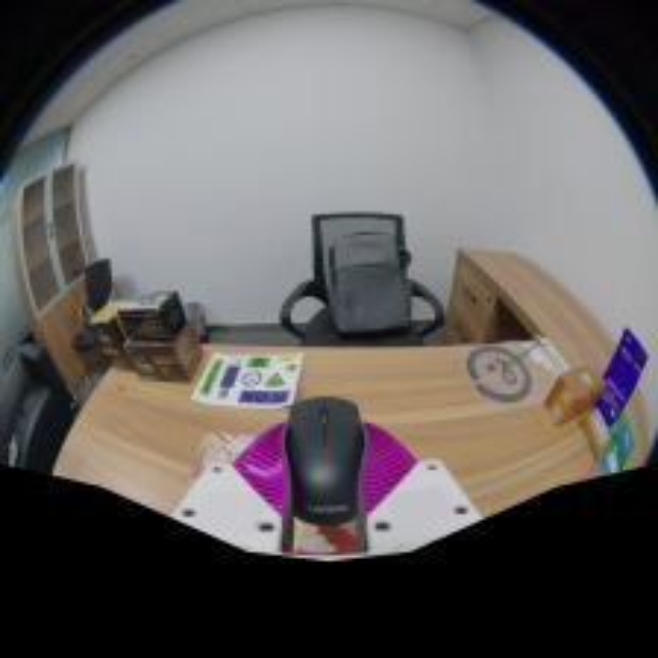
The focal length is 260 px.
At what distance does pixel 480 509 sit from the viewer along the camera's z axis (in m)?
0.228

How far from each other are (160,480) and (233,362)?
0.292 metres

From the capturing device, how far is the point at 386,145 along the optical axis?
3.823ft

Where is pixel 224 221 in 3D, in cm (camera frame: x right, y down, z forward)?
(-67.2, -67.9, 145.4)

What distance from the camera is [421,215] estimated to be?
139.4 centimetres

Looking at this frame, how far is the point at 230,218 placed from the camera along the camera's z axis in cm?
144.3

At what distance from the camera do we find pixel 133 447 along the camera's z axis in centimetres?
31.0

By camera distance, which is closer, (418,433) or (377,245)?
(418,433)

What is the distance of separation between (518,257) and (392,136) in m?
0.971

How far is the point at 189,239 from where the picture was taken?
59.54 inches

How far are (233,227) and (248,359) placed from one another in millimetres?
1274

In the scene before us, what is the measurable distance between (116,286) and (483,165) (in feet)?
9.995

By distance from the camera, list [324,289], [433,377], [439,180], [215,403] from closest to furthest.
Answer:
1. [215,403]
2. [433,377]
3. [324,289]
4. [439,180]

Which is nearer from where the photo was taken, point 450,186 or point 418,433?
point 418,433

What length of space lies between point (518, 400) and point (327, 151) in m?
1.460

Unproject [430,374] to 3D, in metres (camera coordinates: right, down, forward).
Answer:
(0.190, 0.088, 0.454)

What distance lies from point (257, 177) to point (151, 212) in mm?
866

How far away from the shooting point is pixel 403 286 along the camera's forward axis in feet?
3.307

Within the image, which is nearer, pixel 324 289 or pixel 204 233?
pixel 324 289

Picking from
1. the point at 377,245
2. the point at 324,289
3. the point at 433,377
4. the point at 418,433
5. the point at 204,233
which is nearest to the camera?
the point at 418,433

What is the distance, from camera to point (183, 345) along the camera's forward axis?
1.437ft

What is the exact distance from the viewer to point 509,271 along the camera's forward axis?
2.865 feet

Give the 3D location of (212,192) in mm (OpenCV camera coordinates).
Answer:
(-735, -854, 1337)
